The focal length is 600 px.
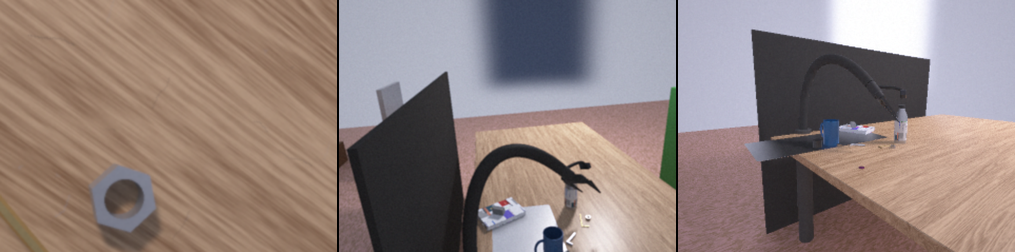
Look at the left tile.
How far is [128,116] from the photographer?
213mm

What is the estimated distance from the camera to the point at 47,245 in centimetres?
20.7

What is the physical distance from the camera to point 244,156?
223 mm

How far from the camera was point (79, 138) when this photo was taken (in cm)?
20.9

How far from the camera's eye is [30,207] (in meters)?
0.206

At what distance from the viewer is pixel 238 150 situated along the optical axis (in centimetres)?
22.3

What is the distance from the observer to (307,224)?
0.754ft

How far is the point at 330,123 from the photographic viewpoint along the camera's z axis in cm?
23.1
